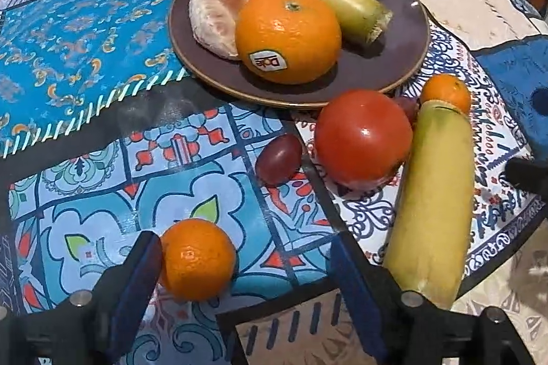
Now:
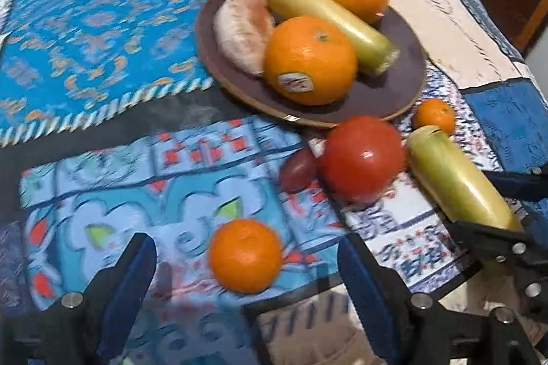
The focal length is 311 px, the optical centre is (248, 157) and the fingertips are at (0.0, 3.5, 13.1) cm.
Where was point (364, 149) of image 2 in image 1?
[360, 129]
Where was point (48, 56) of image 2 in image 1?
[30, 68]
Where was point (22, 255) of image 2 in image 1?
[14, 267]
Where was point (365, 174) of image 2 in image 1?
[363, 157]
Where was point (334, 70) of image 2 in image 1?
[310, 42]
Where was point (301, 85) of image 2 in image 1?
[273, 64]
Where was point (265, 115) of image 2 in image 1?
[242, 101]
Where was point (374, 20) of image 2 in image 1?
out of view
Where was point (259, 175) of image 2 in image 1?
[238, 169]
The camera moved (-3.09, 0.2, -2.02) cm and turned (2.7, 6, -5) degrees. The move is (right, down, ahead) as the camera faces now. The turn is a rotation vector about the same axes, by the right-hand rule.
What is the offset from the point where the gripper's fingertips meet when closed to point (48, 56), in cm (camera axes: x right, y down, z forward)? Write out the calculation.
Same point in image 1: (30, 68)
Lens distortion: too large to triangulate
Depth by eye ≈ 21.1 cm
Right of the camera ≈ -16.8 cm
Down from the camera ≈ -8.5 cm
Offset = (right, down, depth) − fingertips = (-16.8, -8.5, 21.1) − (0.0, 3.5, 13.1) = (-16.8, -12.0, 8.0) cm
Would closing now pinch that exact spot? no
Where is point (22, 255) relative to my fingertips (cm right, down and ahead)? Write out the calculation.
Same point in image 1: (14, 267)
Lens distortion: too large to triangulate
Depth by eye ≈ 14.8 cm
Right of the camera ≈ -14.0 cm
Down from the camera ≈ 6.1 cm
Offset = (right, down, depth) − fingertips = (-14.0, 6.1, 14.8) − (0.0, 3.5, 13.1) = (-14.0, 2.6, 1.7) cm
Would closing now pinch that exact spot? no
